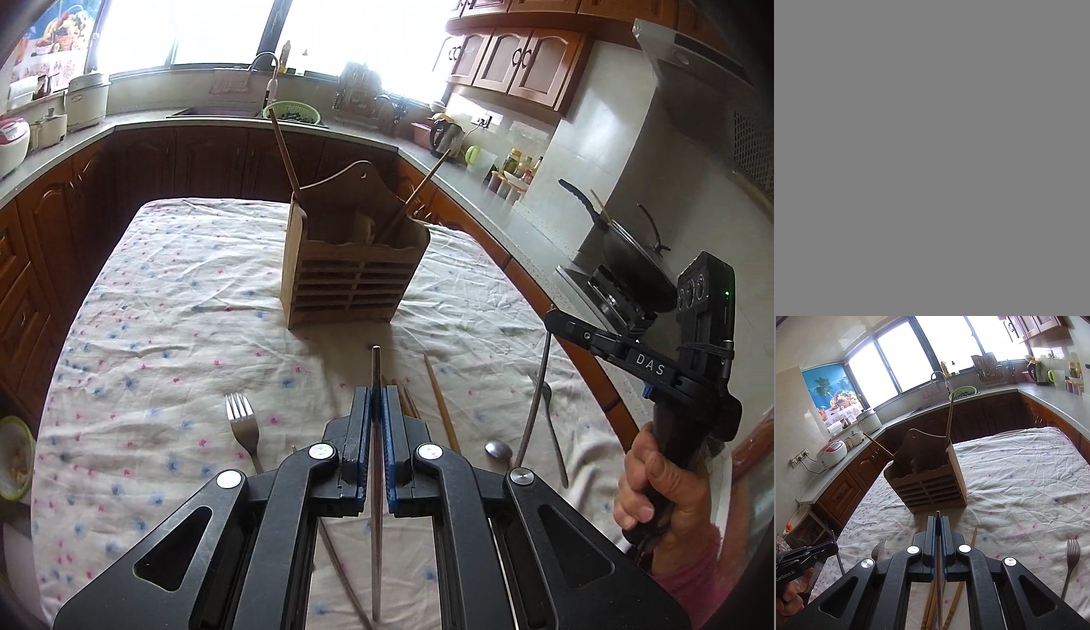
Euclidean distance the point at 240,153 to the green colander at 291,112 ... 0.439 m.
depth difference (the wok at 624,247 farther than the cloth-covered table at 160,300) ... 0.226 m.
the wooden utensil holder at 349,281 distance from the wok at 624,247 ... 0.694 m.
the wooden utensil holder at 349,281 depth estimate ... 0.325 m.
camera range to the green colander at 291,112 ... 1.294 m.
the point at 591,373 depth from viewpoint ... 0.484 m.
